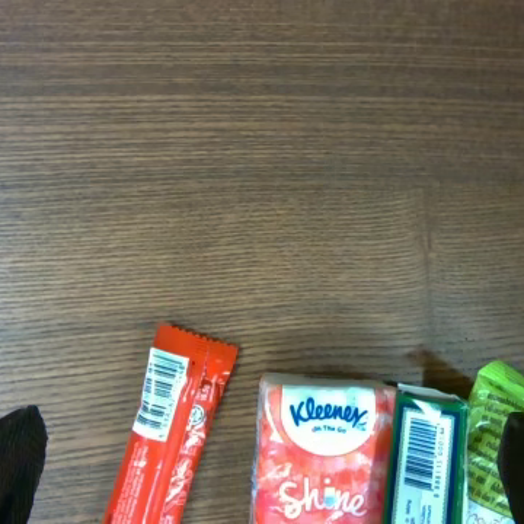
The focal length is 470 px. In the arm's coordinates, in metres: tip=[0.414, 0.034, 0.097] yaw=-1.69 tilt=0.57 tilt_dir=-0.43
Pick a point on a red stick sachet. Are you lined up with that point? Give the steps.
Red stick sachet: at (191, 363)
Spot straight below the gripper: (225, 371)
Error right in the picture ≈ -0.014 m
Error up in the picture ≈ 0.003 m
Picture right, in the arm's axes = (cos(yaw), sin(yaw)) = (cos(-1.69), sin(-1.69)) = (-0.119, -0.993)
Picture up, in the arm's axes = (-sin(yaw), cos(yaw)) = (0.993, -0.119)
Move = error right × picture right + error up × picture up = -0.014 × (-0.119, -0.993) + 0.003 × (0.993, -0.119) = (0.005, 0.014) m
New position = tip + move = (0.414, 0.034) + (0.005, 0.014) = (0.419, 0.048) m
Length of the move = √(0.005² + 0.014²) = 0.015 m
Lined up (within 0.02 m)? 0.015 < 0.02, so yes
